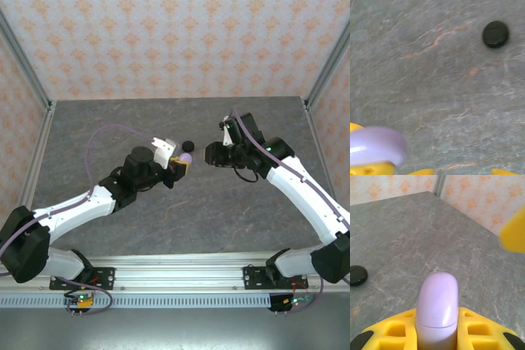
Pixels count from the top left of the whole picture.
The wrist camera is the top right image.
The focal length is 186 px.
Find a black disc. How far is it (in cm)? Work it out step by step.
Location: (496, 34)
Edge pixels: (495, 20), (495, 48)
Size in the image = 48 - 20 = 28 px
Physical size: about 5.0 cm
Depth = focal length * physical size / size in the image = 186 * 5.0 / 28 = 33.2 cm
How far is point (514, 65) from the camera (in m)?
0.32
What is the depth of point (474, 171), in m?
0.32
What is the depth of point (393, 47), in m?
0.44
